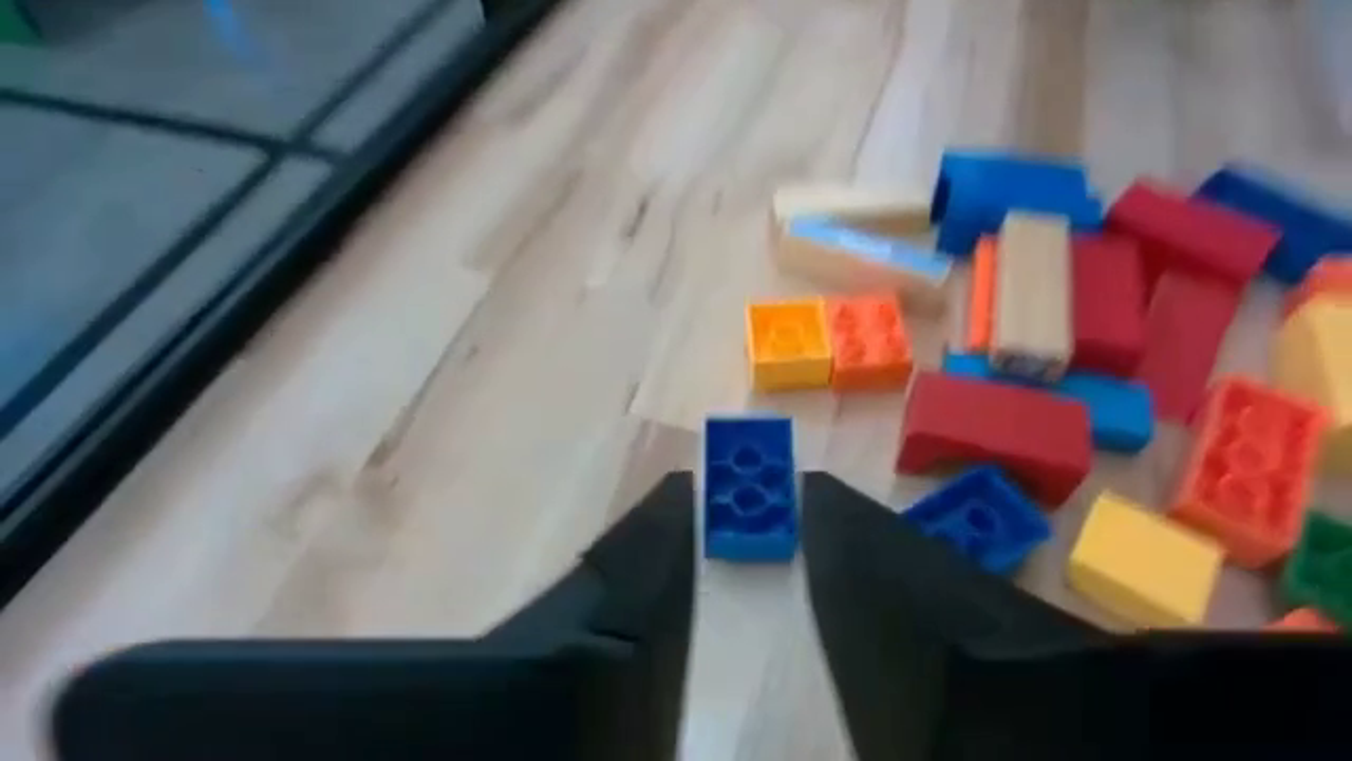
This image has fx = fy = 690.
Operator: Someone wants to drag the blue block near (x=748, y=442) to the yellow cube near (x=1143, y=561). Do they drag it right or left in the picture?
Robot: right
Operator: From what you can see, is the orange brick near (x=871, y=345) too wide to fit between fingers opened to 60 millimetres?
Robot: no
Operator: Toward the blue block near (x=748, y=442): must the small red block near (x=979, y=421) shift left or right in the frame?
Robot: left
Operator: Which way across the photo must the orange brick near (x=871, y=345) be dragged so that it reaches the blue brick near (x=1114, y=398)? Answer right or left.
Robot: right
